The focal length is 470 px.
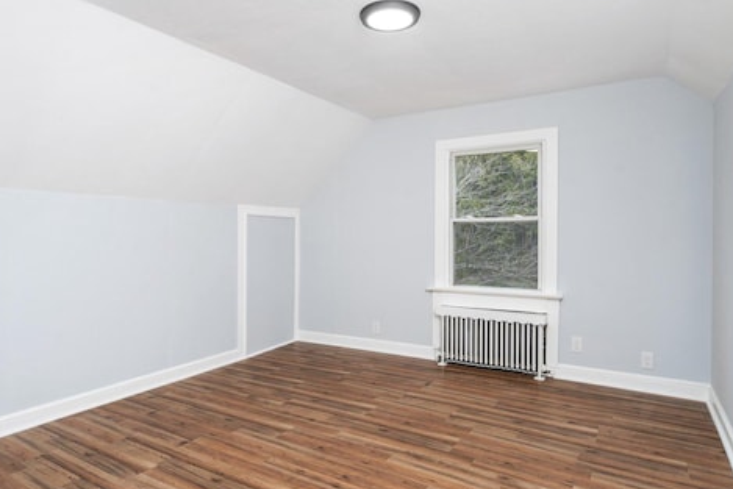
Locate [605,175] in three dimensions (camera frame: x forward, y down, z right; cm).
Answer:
(399, -58, 199)

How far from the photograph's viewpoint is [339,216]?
5279 millimetres

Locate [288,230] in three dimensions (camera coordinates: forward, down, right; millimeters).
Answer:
(5383, -165, -903)

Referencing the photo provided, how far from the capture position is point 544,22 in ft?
8.99

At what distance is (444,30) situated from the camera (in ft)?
9.25

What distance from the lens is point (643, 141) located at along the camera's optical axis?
3835 millimetres

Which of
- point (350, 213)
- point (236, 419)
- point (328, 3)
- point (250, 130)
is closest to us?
point (328, 3)

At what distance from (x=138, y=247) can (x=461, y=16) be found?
9.67ft

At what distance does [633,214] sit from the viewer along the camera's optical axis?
3.89 meters

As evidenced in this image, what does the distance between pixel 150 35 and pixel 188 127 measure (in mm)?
850

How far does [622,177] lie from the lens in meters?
3.93

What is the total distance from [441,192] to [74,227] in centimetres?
319

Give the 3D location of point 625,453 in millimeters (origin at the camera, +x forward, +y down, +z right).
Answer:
(2804, 1204, 1491)

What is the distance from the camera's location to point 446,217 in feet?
15.5

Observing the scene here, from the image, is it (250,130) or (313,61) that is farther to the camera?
(250,130)

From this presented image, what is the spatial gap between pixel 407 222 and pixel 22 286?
3.30 meters

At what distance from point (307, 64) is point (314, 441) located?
2.56 metres

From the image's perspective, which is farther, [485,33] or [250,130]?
[250,130]

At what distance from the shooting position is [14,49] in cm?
230

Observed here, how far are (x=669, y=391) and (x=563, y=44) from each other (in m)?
2.75

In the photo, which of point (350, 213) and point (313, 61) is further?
point (350, 213)

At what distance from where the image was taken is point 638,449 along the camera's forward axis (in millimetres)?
2864

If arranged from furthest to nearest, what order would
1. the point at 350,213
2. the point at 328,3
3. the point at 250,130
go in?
the point at 350,213
the point at 250,130
the point at 328,3
